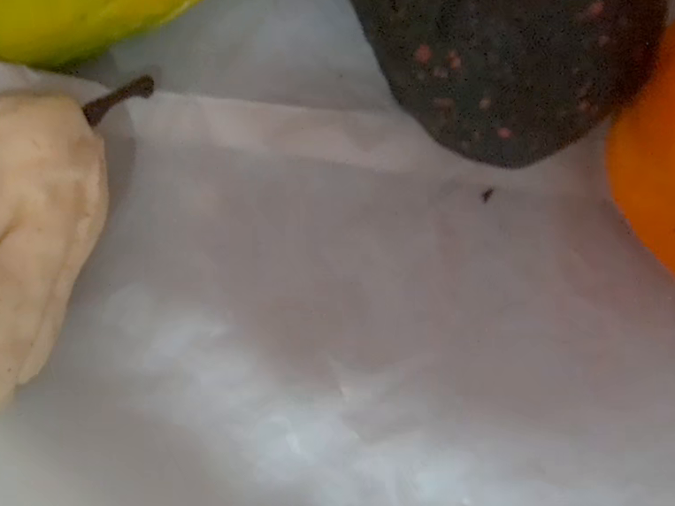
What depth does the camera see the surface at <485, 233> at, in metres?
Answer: 0.157 metres
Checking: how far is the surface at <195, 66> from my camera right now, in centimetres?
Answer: 15.8 centimetres
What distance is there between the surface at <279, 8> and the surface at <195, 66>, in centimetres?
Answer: 2.6 centimetres
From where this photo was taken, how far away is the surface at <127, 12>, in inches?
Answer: 5.2 inches
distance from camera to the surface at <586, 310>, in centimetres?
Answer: 15.7 centimetres
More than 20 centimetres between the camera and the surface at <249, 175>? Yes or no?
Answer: No
